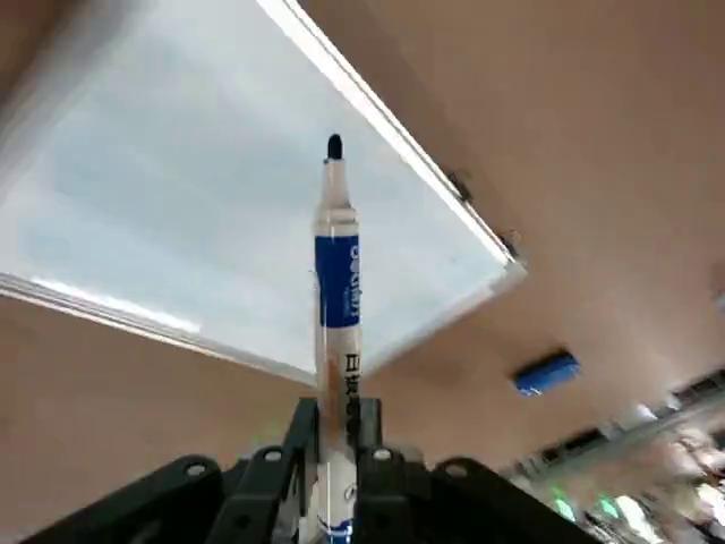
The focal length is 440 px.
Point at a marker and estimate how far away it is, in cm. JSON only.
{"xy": [335, 220], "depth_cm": 12.5}
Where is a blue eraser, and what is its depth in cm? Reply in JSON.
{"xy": [552, 371], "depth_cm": 73.6}
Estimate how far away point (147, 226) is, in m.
0.320
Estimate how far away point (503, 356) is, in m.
0.689
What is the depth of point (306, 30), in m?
0.249
